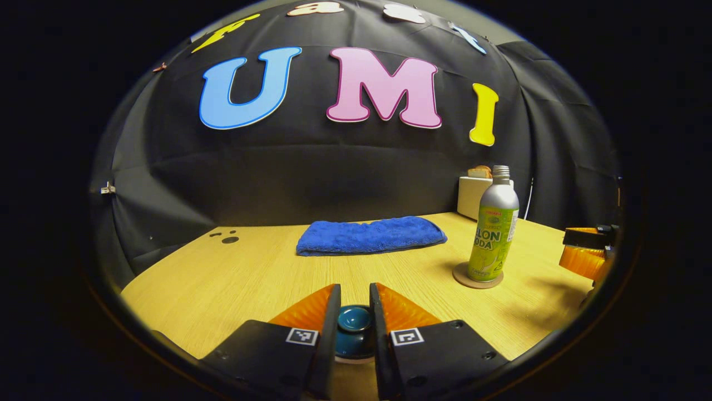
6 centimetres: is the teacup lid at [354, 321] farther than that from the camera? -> yep
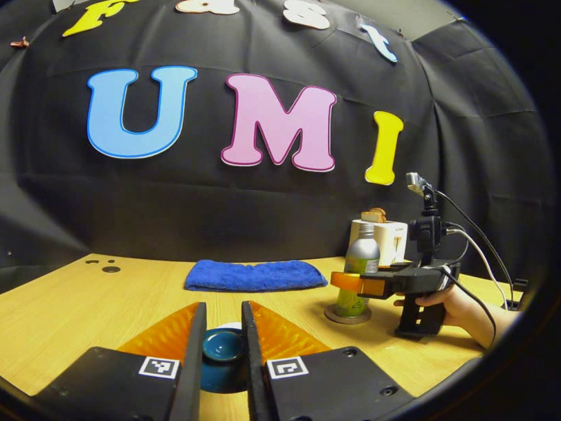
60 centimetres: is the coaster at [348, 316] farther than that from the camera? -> nope
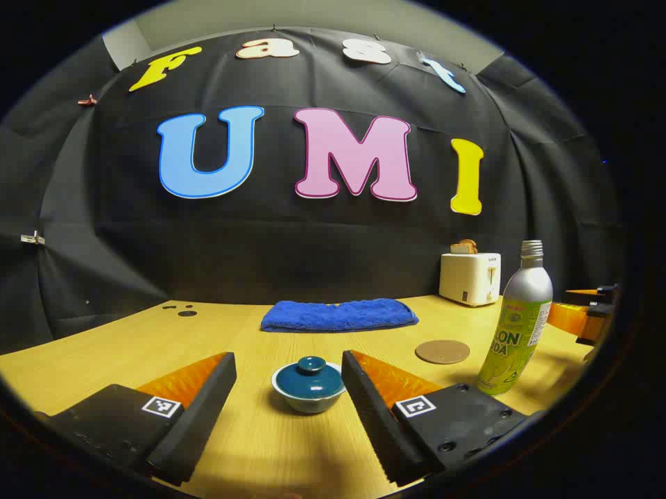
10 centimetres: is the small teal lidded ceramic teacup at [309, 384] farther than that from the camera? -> yep
